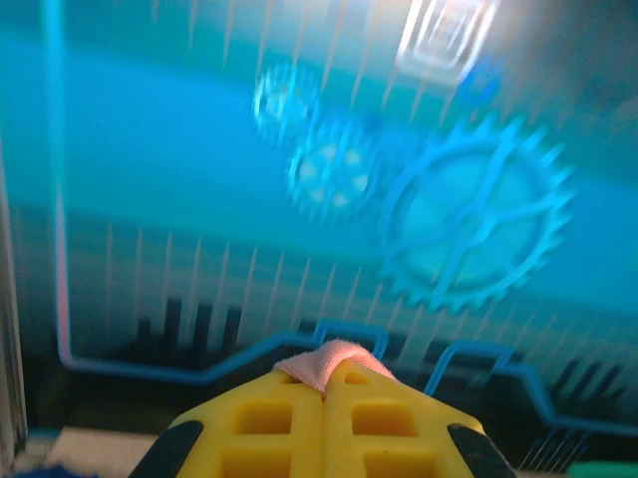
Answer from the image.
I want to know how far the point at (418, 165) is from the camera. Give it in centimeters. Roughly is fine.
Roughly 49 centimetres.

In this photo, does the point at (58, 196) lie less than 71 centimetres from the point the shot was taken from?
Yes.

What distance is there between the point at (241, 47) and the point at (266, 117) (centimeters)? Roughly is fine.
Roughly 8 centimetres.

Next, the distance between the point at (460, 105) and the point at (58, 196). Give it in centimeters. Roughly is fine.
Roughly 50 centimetres.

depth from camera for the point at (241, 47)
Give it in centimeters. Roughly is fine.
Roughly 42 centimetres.

